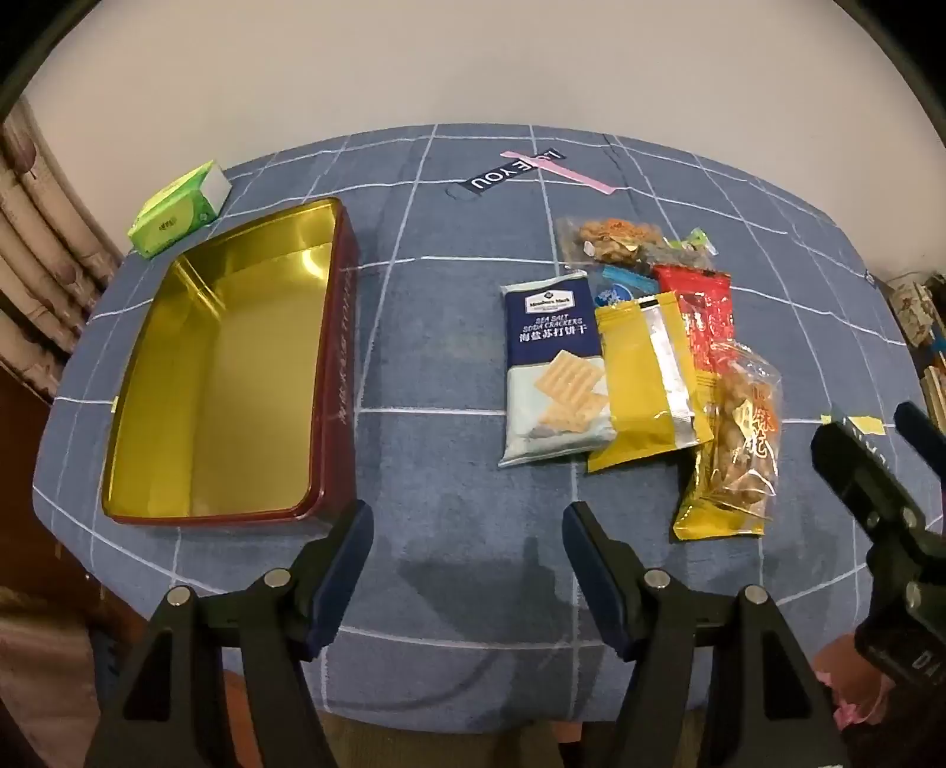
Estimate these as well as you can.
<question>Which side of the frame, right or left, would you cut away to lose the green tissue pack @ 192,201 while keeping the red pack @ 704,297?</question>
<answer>left</answer>
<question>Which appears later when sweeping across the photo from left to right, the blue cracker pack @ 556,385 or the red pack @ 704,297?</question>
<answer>the red pack</answer>
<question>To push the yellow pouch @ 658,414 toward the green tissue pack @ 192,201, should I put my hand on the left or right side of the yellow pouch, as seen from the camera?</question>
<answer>right</answer>
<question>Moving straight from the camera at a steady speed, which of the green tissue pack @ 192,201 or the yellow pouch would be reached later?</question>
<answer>the green tissue pack</answer>
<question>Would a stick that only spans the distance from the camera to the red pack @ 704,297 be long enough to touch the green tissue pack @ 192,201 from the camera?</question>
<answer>no</answer>
